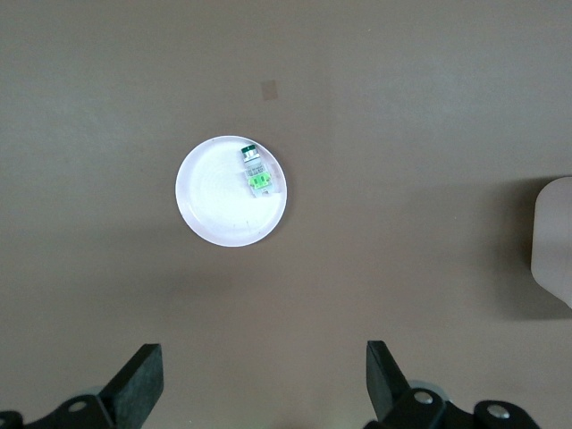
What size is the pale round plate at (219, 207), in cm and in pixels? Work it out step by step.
Physical size ≈ 18.6 cm
Edges: (175, 191), (286, 191)
Size in pixels = 286 - 175 = 111 px
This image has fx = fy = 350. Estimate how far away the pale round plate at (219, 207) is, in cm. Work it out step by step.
Distance from the camera = focal length · physical size / size in pixels = 350 · 18.6 / 111 = 58.6 cm
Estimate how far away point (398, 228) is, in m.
0.598
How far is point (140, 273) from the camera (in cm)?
62.2
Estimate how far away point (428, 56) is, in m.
0.547
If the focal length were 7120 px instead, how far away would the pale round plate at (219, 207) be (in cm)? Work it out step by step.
Distance from the camera = focal length · physical size / size in pixels = 7120 · 18.6 / 111 = 1193.1 cm
